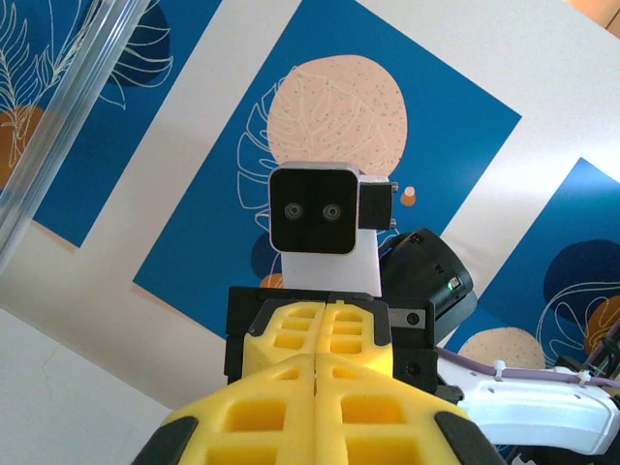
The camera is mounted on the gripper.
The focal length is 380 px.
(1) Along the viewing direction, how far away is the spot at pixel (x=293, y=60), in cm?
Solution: It's about 63.8 cm away.
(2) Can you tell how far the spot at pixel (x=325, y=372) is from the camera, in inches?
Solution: I'd estimate 3.2 in.
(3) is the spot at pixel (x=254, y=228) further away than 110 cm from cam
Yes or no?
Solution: No
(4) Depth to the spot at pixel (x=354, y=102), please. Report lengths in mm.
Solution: I'd say 645 mm.
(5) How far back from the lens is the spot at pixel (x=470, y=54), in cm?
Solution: Its depth is about 63.2 cm.
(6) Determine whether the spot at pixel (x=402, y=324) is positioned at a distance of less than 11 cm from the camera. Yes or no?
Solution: No
